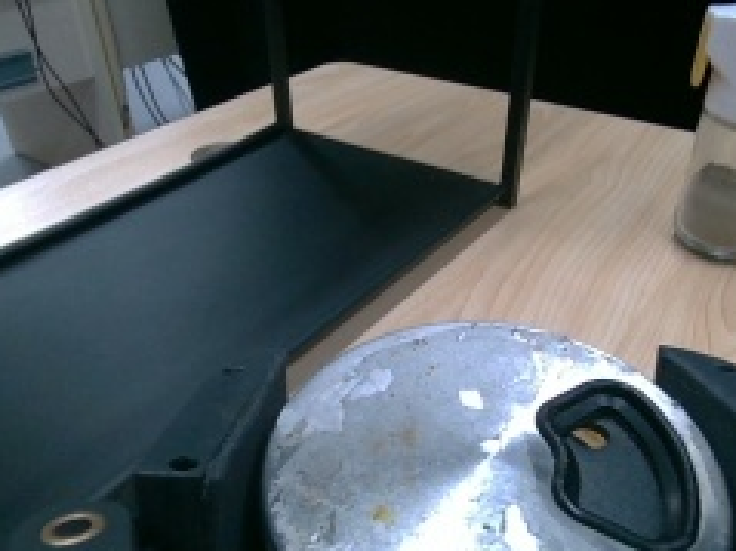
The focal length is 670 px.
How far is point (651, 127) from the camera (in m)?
0.674
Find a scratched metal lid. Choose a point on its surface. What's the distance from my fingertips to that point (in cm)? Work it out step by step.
Where the fingertips would meet: at (457, 402), depth ≈ 11.4 cm
Scratched metal lid: at (497, 512), depth ≈ 7.3 cm
Forward = object depth - fingertip depth = 7.3 - 11.4 = -4.1 cm
Right of the fingertips ≈ 0.1 cm
Down from the fingertips ≈ 0.9 cm
Total distance = √(forward² + right² + down²) = √((-4.1)² + 0.1² + 0.9²) = 4.2 cm
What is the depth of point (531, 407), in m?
0.085
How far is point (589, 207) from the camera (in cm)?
51.4
